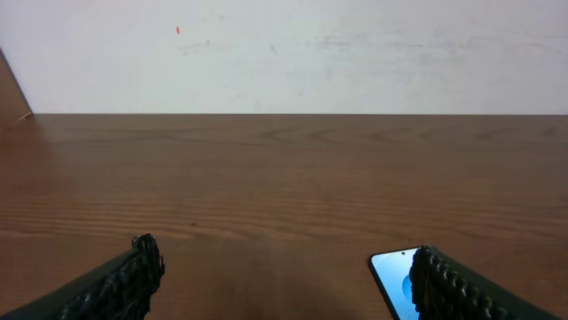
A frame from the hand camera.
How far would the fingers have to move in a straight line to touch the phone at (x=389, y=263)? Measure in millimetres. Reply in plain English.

It's 224 mm.

